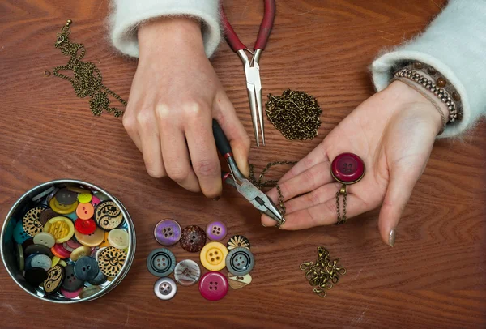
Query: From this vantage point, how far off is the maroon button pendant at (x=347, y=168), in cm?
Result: 61.1
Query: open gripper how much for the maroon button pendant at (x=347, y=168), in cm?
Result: 3.0
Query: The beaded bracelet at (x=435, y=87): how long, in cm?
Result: 6.4
